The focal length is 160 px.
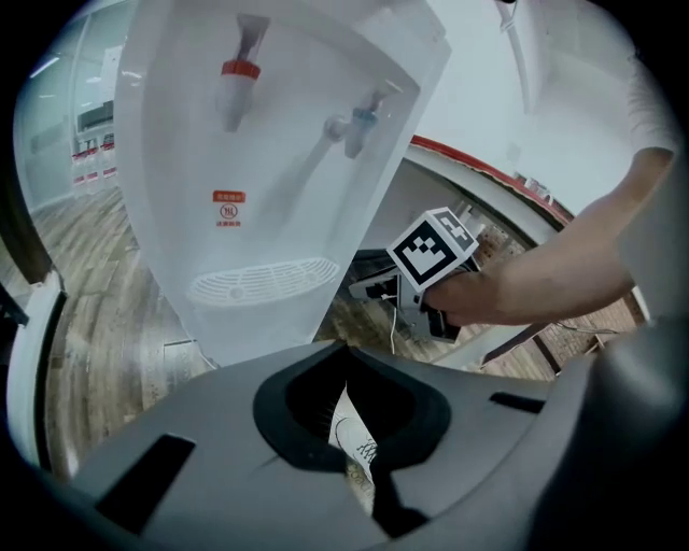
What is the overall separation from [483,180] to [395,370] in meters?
0.432

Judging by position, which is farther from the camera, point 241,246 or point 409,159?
point 409,159

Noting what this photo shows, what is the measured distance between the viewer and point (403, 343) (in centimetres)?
78.1

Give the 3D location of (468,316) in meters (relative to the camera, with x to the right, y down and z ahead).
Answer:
(0.160, 0.057, 0.181)

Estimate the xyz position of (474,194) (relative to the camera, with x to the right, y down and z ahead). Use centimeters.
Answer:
(31.0, -19.3, 31.3)

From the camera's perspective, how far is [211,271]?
0.601 feet

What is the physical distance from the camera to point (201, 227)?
0.465 feet

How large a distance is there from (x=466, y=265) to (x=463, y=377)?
165 mm

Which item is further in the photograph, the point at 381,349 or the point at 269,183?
the point at 381,349

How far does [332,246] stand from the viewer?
0.283m

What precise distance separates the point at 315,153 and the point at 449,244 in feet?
0.572

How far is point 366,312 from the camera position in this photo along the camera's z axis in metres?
0.850

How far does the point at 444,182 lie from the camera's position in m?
0.914

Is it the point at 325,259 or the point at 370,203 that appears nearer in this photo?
the point at 370,203

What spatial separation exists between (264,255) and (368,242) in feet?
2.933

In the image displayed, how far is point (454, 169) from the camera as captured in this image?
0.319 metres

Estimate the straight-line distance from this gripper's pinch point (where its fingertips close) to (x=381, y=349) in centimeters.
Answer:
70.2

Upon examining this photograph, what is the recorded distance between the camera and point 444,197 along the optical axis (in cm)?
110.4

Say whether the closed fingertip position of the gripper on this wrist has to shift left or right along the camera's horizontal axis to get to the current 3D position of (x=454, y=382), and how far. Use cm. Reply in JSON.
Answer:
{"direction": "right", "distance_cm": 3.7}

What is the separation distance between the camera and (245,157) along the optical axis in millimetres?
122

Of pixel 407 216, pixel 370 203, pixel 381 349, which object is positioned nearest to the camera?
pixel 370 203

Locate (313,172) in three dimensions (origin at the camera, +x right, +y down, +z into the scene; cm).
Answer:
(-3.9, -12.0, 17.4)

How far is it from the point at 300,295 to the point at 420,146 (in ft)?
1.593

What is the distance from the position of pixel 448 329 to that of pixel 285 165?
0.297 meters

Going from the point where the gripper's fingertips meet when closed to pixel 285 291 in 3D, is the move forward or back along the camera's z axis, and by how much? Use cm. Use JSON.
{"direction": "forward", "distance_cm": 11.0}

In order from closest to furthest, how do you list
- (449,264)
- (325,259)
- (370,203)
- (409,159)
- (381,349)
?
(449,264), (370,203), (325,259), (409,159), (381,349)

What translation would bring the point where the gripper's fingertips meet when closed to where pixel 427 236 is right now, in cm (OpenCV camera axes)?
(7.9, -9.3, 5.1)
